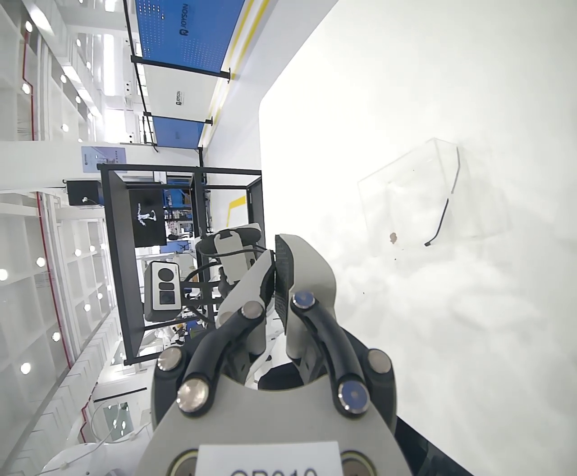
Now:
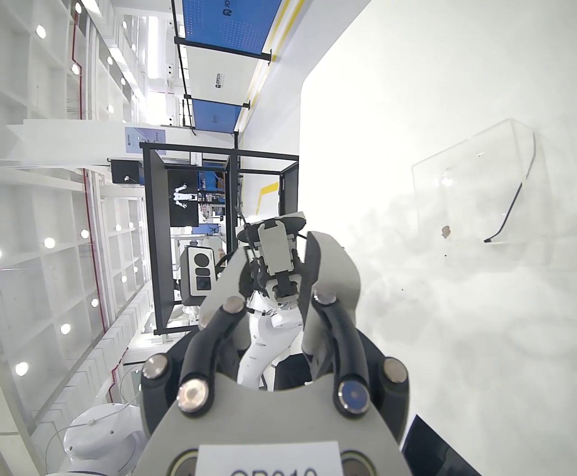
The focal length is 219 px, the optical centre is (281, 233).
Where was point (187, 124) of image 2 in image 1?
[149, 141]
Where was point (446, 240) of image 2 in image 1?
[394, 245]
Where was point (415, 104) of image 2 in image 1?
[359, 126]
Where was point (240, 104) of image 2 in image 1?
[202, 120]
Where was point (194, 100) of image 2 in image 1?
[154, 117]
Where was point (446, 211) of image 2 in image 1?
[392, 220]
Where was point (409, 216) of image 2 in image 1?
[362, 226]
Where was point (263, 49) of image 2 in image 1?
[222, 68]
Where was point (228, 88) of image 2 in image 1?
[189, 105]
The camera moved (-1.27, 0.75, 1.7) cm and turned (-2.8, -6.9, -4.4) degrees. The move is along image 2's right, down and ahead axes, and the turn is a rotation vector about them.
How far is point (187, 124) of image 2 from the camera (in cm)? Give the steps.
Match in image 1: (149, 141)
Lens distortion: small
Without the rotation = (149, 141) rotated by (2.8, 6.9, 4.4) degrees = (188, 126)
Shift in y = 126 − 124 = 2 px, too small to triangulate
Depth by eye ≈ 445.5 cm
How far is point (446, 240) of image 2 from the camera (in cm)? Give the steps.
Match in image 1: (394, 245)
Lens distortion: too large to triangulate
Depth by eye ≈ 23.8 cm
